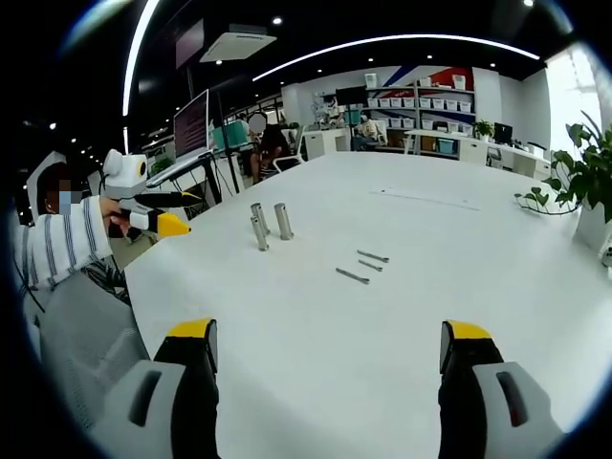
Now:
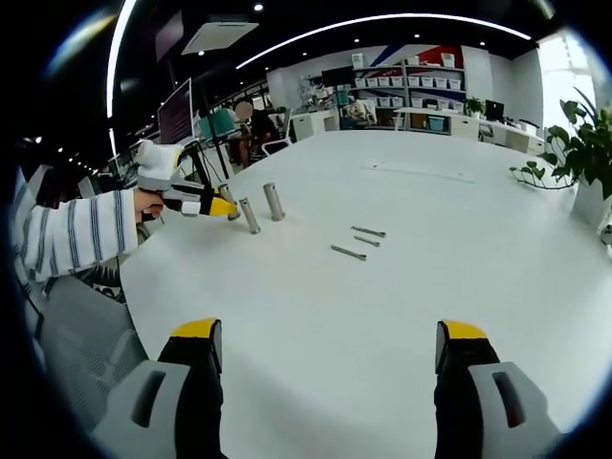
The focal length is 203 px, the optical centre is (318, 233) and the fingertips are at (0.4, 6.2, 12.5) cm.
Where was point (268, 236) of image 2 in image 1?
[276, 254]
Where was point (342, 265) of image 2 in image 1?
[346, 287]
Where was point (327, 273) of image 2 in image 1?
[331, 293]
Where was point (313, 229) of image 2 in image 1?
[319, 250]
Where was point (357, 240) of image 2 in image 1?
[361, 264]
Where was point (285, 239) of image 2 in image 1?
[292, 258]
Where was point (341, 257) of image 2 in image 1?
[345, 280]
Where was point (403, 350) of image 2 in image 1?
[400, 368]
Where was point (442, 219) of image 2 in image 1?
[444, 246]
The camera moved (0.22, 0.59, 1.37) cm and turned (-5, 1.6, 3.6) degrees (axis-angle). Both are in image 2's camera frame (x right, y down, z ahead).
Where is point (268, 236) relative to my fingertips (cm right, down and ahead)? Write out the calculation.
Match in image 1: (276, 254)
Lens distortion: small
With the camera's turn undone = (276, 254) rotated by (5, -1.6, -3.6) degrees = (271, 239)
Shift in x = 271 - 268 = 3 px, too small to triangulate
Depth ~ 31.3 cm
Right of the camera ~ -8.0 cm
Down from the camera ~ 0.5 cm
Offset = (right, down, depth) - fingertips = (-8.0, 0.5, 31.3) - (0.4, 6.2, 12.5) = (-8.4, -5.7, 18.8) cm
Between the fingers? no
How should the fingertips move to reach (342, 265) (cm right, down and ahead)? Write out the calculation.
Match in image 1: (346, 287)
Lens distortion: small
With the camera's turn undone = (346, 287) rotated by (5, -1.6, -3.6) degrees = (342, 267)
Shift in y = 267 - 265 = 2 px, too small to triangulate
Depth ~ 23.8 cm
Right of the camera = (x - centre x) * depth / focal length = (342 - 318) * 23.8 / 203 = 2.8 cm
Down from the camera = (y - centre y) * depth / focal length = (265 - 233) * 23.8 / 203 = 3.8 cm
Offset = (right, down, depth) - fingertips = (2.8, 3.8, 23.8) - (0.4, 6.2, 12.5) = (2.4, -2.4, 11.3) cm
Between the fingers? no
